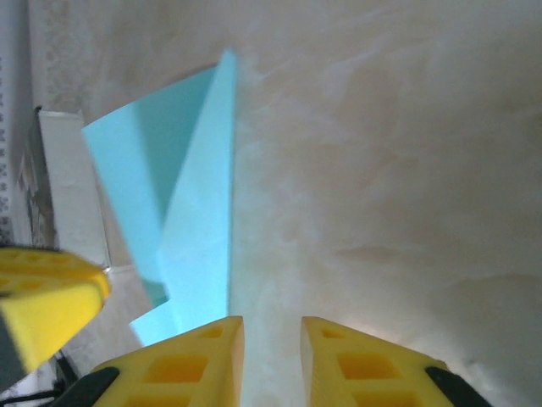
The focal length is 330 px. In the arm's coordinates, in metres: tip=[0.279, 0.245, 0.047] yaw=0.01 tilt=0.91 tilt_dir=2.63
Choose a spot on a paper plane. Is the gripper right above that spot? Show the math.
Paper plane: at (199, 220)
Going straight down, the gripper lands at: (351, 302)
Error right in the image ≈ -0.077 m
Error up in the image ≈ 0.026 m
Image right, in the arm's axes = (cos(yaw), sin(yaw)) = (cos(0.01), sin(0.01)) = (1.000, 0.010)
Image up, in the arm's axes = (-sin(yaw), cos(yaw)) = (-0.010, 1.000)
Move = error right × image right + error up × image up = -0.077 × (1.000, 0.010) + 0.026 × (-0.010, 1.000) = (-0.077, 0.025) m
Target = tip + move = (0.279, 0.245) + (-0.077, 0.025) = (0.202, 0.270) m
Distance to move = √((-0.077)² + 0.025²) = 0.081 m
Lined up (within 0.02 m)? 0.081 ≥ 0.02, so no
